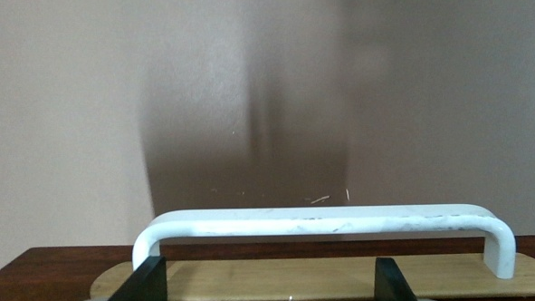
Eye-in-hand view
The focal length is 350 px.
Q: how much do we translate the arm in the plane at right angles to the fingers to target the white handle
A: Left 0.8 cm, up 2.8 cm
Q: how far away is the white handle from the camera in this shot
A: 14.4 cm
